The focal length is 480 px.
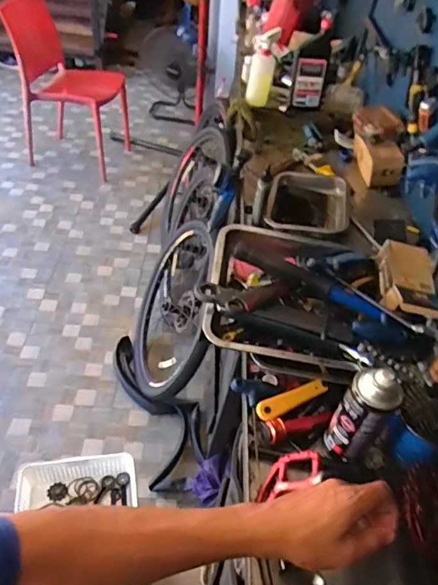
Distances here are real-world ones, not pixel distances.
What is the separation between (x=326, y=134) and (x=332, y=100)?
20.7 centimetres

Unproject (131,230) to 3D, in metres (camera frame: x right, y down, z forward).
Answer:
(-0.458, -0.322, 2.520)

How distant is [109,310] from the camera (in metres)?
2.06

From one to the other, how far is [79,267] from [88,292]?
19.4 cm

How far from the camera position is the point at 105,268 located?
230.9 cm

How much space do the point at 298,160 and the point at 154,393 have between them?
0.87 meters

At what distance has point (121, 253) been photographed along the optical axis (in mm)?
2374

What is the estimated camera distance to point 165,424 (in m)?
1.69

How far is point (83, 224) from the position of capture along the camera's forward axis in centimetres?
260.6

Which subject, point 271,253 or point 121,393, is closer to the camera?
point 271,253

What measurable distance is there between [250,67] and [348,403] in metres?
1.37

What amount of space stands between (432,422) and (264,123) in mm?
1198

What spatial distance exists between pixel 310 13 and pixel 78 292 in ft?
4.92

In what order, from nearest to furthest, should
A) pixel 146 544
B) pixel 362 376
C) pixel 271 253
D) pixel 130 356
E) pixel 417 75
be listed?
1. pixel 146 544
2. pixel 362 376
3. pixel 271 253
4. pixel 417 75
5. pixel 130 356

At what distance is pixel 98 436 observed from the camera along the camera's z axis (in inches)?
65.09

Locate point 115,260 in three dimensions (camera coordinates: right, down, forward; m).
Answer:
(-0.505, -0.154, 2.335)

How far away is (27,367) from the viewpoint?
1818mm

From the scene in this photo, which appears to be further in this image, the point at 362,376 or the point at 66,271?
the point at 66,271

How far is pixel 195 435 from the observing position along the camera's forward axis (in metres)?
1.63

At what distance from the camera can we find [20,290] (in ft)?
7.00

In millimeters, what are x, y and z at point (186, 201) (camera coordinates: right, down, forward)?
(-148, -409, 2198)

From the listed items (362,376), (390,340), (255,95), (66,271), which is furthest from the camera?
(66,271)
